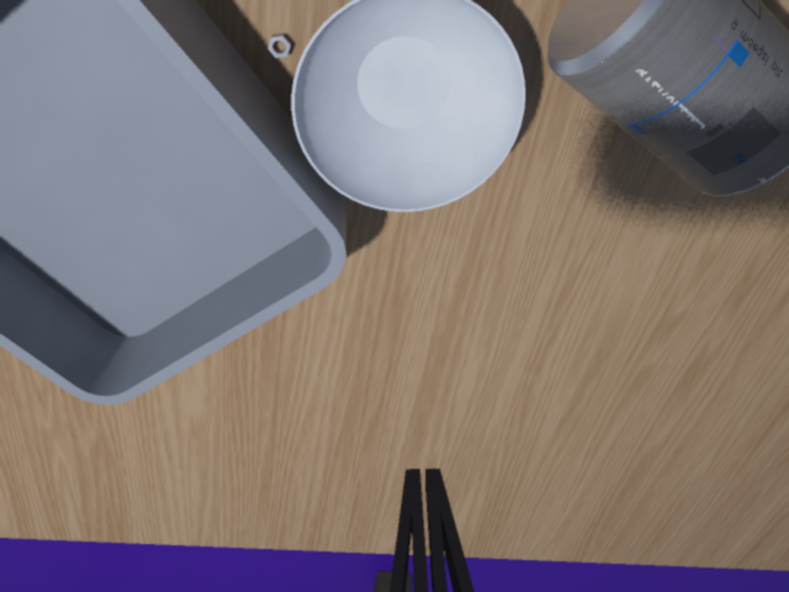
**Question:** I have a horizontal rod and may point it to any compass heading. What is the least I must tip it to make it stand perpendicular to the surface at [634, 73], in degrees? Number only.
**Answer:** 66

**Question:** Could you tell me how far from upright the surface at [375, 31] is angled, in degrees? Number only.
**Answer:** 51

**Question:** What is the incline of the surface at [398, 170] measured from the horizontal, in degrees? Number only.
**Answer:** 46

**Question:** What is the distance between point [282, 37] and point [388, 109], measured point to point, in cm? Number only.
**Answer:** 6

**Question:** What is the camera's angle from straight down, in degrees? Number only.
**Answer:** 38

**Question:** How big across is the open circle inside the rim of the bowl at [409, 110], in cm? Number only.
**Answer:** 11

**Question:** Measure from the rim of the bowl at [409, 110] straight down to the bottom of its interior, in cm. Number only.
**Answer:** 3

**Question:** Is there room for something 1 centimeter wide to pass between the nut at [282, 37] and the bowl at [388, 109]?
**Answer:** yes

